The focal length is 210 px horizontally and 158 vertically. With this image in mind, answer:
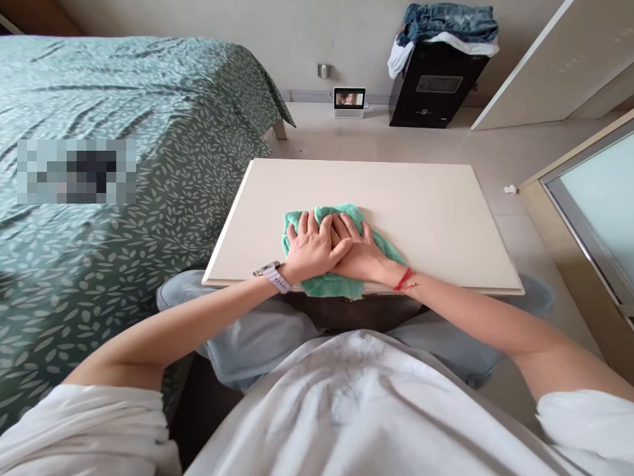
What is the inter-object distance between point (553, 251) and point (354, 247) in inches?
55.14

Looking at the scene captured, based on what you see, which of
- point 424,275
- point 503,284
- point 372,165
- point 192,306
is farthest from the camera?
point 372,165

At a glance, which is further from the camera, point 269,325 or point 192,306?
point 269,325

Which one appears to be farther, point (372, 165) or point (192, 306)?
point (372, 165)

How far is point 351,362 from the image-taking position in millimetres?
295

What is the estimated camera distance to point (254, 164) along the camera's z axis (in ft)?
1.659

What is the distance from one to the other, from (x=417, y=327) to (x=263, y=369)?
36.2cm

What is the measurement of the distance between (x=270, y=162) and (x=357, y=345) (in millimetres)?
545

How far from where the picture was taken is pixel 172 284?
1.320 feet

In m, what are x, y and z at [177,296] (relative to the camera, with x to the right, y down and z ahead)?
(-0.244, 0.137, 0.387)

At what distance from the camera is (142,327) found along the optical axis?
23.6 cm

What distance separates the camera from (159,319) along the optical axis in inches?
9.63

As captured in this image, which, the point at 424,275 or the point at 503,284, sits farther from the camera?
the point at 503,284

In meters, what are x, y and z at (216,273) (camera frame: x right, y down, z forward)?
(-0.168, 0.079, 0.364)

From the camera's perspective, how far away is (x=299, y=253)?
325 mm

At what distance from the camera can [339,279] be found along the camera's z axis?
340 mm

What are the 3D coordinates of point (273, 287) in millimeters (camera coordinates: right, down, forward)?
(-59, 90, 286)

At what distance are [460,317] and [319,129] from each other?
160.3cm

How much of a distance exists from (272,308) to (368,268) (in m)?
0.268

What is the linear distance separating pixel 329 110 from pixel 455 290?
5.794 feet

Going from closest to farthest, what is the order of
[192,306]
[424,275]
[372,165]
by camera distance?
[192,306] → [424,275] → [372,165]

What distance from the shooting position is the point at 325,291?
0.330m

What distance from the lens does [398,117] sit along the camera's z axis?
1313mm
